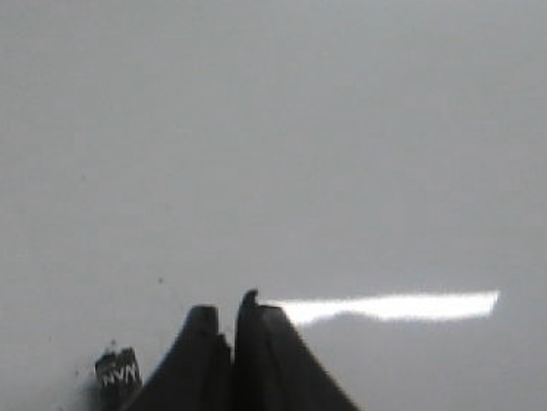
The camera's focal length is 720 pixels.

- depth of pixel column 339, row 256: 37.9 cm.
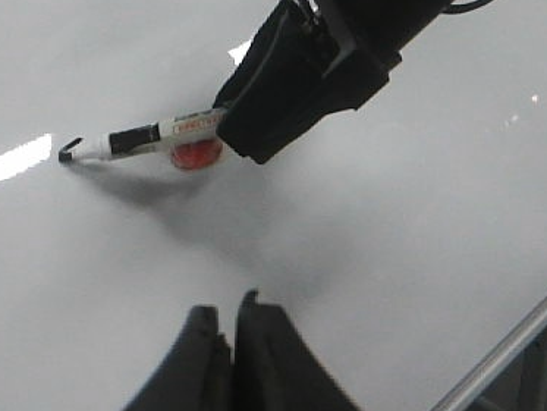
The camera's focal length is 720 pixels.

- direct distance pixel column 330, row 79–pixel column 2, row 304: 20.3 cm.
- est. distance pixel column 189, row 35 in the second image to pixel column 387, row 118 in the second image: 15.7 cm.
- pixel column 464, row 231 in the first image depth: 38.8 cm.
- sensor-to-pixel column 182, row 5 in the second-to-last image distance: 40.2 cm.
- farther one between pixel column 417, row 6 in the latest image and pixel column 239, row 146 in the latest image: Pixel column 239, row 146 in the latest image.
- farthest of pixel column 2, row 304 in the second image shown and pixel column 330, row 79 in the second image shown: Pixel column 2, row 304 in the second image shown.
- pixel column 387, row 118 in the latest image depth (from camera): 51.4 cm.
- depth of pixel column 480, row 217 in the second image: 55.6 cm.
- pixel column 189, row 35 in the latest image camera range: 44.0 cm.
